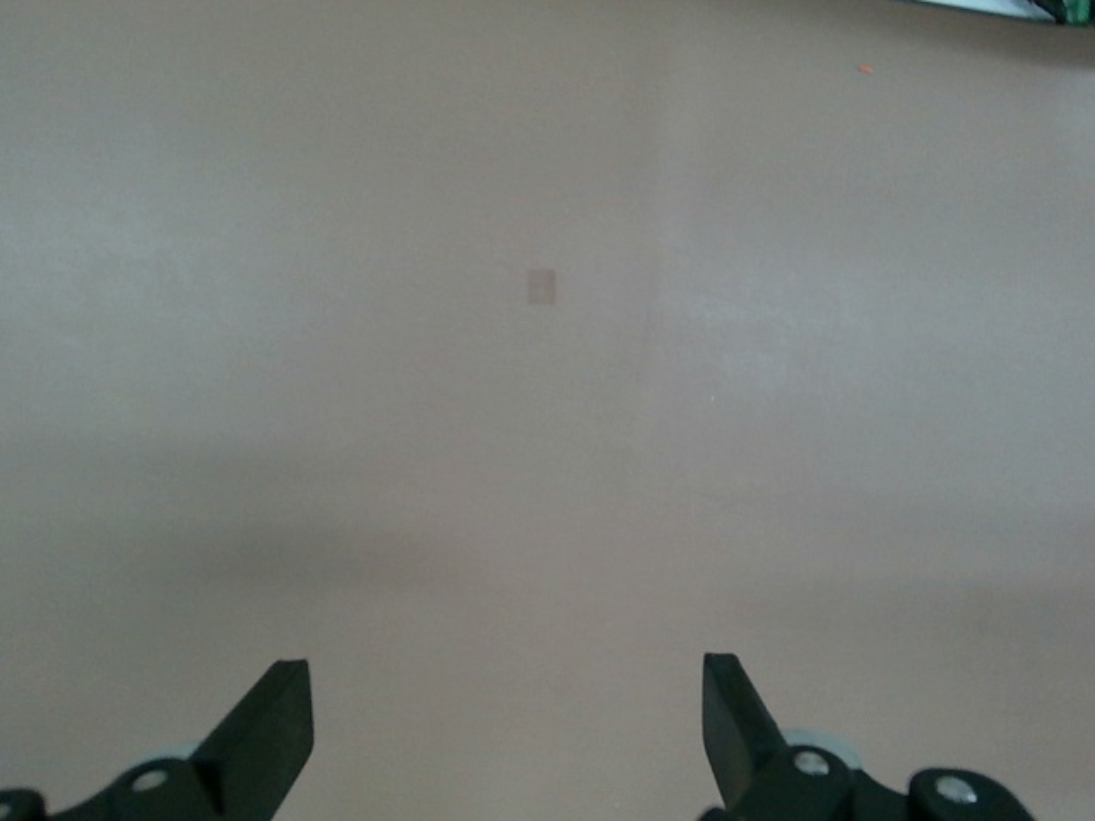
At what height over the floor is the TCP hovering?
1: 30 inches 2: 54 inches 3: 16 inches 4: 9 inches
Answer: 3: 16 inches
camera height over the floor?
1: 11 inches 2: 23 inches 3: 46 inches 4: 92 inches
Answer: 2: 23 inches
